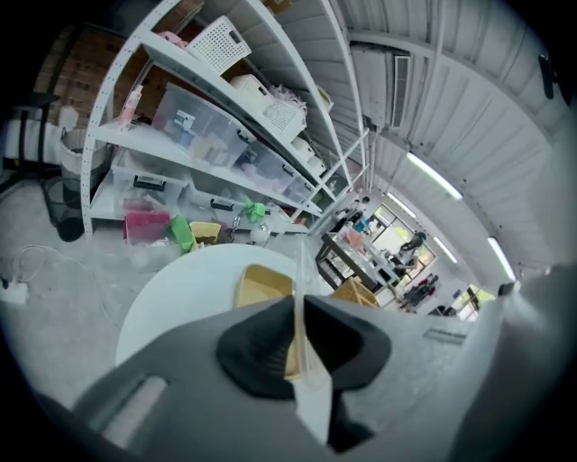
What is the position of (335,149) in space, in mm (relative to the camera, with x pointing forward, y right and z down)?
(1452, 489, -963)

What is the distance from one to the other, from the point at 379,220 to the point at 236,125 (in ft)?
18.508

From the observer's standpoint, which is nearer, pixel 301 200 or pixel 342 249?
pixel 342 249

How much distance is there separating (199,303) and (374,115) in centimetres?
295.0

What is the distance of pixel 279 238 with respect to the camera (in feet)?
6.793

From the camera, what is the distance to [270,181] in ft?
3.799

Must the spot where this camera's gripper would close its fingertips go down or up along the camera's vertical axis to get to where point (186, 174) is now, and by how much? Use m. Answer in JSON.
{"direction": "up", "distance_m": 0.395}

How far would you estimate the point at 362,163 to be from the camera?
2.200 meters

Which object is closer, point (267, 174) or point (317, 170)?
point (267, 174)

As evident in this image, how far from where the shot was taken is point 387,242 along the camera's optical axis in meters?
4.844

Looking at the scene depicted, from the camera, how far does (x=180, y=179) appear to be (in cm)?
63.8

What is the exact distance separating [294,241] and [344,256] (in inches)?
54.47

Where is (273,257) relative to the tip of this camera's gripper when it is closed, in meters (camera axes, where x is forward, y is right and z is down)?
(0.263, -0.066, 0.023)

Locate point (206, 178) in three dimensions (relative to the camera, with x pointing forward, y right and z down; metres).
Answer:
(1.017, -0.756, -0.448)

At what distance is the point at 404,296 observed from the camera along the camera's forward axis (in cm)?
387.9

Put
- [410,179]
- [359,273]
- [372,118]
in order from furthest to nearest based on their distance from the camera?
[410,179] > [372,118] > [359,273]

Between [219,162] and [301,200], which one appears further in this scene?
[301,200]

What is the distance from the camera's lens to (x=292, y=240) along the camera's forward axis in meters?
2.383

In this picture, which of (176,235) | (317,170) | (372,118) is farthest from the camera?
(372,118)

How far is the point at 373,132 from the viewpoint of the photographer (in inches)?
82.63

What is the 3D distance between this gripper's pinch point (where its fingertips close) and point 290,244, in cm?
210.2

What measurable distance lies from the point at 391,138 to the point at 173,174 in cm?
341.1

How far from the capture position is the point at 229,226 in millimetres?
1078

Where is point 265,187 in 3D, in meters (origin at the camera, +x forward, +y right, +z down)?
(1.176, -0.261, -0.385)

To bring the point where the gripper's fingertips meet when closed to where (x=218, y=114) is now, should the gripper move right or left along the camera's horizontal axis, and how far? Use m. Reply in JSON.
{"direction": "left", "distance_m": 0.373}

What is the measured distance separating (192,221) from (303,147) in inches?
44.70

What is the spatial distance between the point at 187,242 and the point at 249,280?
715mm
